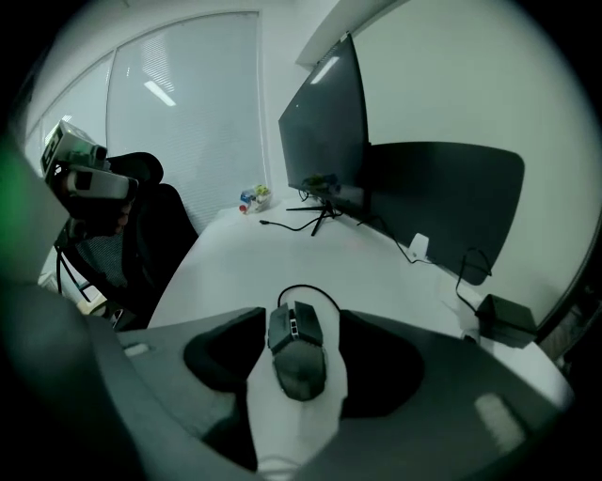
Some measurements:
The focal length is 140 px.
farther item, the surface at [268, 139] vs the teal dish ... no teal dish visible
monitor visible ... yes
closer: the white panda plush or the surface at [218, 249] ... no white panda plush in this image
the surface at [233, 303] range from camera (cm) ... 22.5
